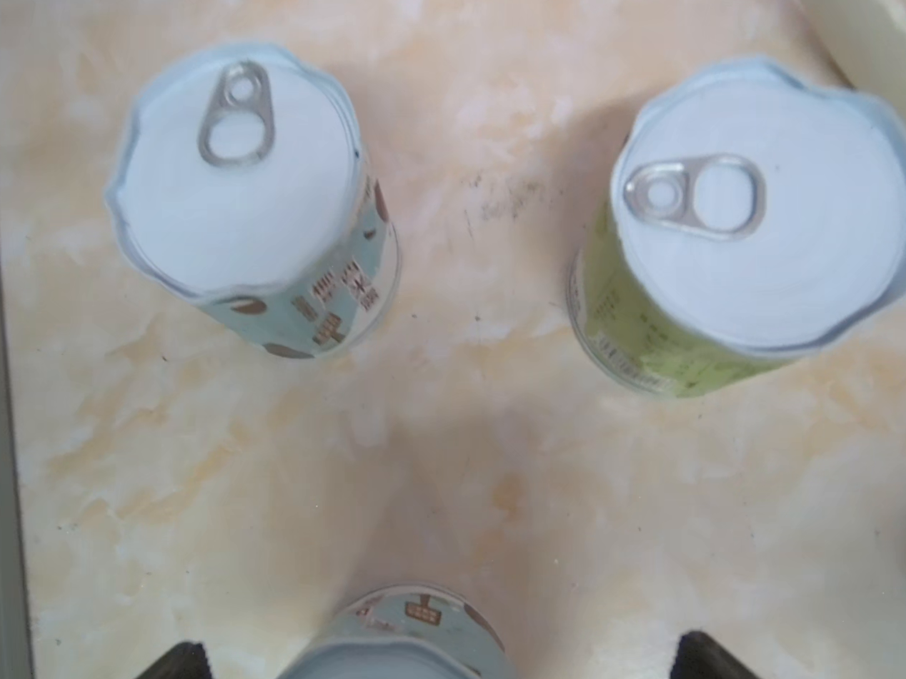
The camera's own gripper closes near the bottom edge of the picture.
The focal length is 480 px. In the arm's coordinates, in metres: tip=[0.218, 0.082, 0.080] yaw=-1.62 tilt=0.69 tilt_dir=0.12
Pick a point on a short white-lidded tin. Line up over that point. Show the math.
Short white-lidded tin: pixel (246, 205)
Spot straight below the gripper: (457, 602)
Error right in the image ≈ -0.054 m
Error up in the image ≈ 0.103 m
Image right, in the arm's axes = (cos(yaw), sin(yaw)) = (cos(-1.62), sin(-1.62)) = (-0.049, -0.999)
Image up, in the arm's axes = (-sin(yaw), cos(yaw)) = (0.999, -0.049)
Move = error right · image right + error up · image up = -0.054 · (-0.049, -0.999) + 0.103 · (0.999, -0.049) = (0.106, 0.049) m
Target = tip + move = (0.218, 0.082) + (0.106, 0.049) = (0.324, 0.131) m
Length of the move = √(0.106² + 0.049²) = 0.117 m
Lined up to begin with (within 0.02 m)? 0.117 ≥ 0.02, so no
